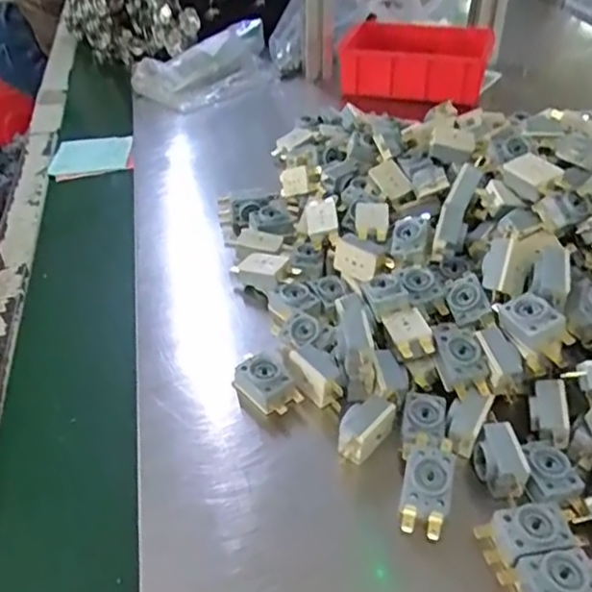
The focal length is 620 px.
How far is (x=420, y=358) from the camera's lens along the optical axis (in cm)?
42.2

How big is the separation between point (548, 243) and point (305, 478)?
0.804ft

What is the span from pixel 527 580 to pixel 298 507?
126 millimetres

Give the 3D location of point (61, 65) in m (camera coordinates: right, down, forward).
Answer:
(-0.393, -0.387, 1.043)

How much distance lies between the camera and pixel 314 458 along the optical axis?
1.259 ft

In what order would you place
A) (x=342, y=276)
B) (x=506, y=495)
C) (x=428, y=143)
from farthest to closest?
(x=428, y=143) → (x=342, y=276) → (x=506, y=495)

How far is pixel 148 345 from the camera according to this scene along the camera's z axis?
472mm

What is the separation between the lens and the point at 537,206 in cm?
46.3

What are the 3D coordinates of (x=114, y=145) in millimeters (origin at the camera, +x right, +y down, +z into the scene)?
(-236, -196, 808)

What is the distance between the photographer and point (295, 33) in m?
1.019

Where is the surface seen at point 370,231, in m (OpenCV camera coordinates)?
(0.060, -0.053, 0.504)

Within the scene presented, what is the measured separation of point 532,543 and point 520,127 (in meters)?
0.380

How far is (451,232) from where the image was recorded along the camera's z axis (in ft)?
1.521

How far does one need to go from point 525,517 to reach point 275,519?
13.8 cm

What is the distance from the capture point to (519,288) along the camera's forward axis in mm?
436

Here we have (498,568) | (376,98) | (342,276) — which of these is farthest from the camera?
(376,98)

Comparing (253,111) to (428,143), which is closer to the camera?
(428,143)

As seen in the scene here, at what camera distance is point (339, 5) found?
976 mm

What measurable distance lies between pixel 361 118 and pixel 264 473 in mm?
473

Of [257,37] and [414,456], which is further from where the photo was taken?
[257,37]

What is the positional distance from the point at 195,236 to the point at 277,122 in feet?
0.743

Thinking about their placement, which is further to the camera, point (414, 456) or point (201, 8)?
point (201, 8)

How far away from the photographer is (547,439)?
1.269 ft
